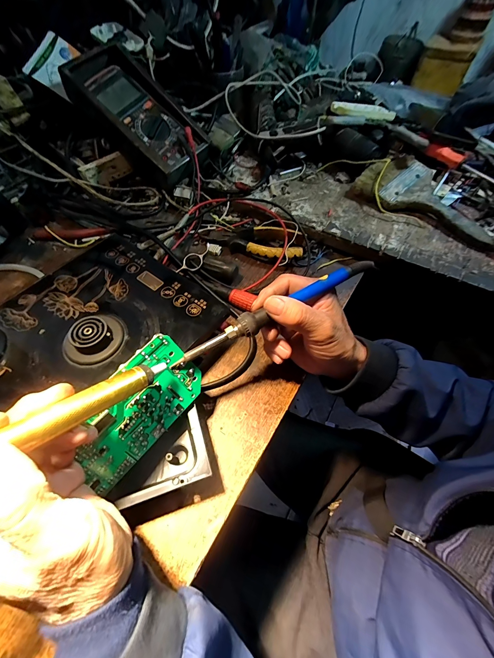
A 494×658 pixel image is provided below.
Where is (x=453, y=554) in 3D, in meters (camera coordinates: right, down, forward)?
(0.176, 0.192, 0.234)

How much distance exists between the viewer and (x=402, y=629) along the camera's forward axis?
228 millimetres

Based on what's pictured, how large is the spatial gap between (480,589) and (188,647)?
207 millimetres

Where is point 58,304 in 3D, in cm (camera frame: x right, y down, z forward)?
(-20.6, -2.7, 30.1)

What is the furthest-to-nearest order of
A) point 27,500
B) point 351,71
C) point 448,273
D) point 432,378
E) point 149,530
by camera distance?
1. point 351,71
2. point 448,273
3. point 432,378
4. point 149,530
5. point 27,500

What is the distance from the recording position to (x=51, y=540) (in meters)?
0.127

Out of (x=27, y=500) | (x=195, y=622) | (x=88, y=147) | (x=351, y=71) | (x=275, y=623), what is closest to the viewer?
(x=27, y=500)

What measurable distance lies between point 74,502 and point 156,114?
524 millimetres

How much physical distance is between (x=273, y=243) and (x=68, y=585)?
404 millimetres

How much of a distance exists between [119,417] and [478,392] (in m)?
0.394

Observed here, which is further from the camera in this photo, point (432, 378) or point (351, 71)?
point (351, 71)

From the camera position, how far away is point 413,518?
29.0 centimetres

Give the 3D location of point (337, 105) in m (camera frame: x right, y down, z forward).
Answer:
(0.161, -0.398, 0.489)

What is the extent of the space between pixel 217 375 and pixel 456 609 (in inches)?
10.61

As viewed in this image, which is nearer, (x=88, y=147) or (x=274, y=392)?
(x=274, y=392)

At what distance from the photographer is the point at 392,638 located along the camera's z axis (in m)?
0.236

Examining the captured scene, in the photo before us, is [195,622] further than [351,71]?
No

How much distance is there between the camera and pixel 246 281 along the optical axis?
0.386 m

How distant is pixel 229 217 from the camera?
0.440 meters

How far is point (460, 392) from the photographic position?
322 millimetres

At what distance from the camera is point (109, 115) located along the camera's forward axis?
0.408 m

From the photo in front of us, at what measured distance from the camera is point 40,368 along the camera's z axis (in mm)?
259

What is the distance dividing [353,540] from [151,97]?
0.732 metres
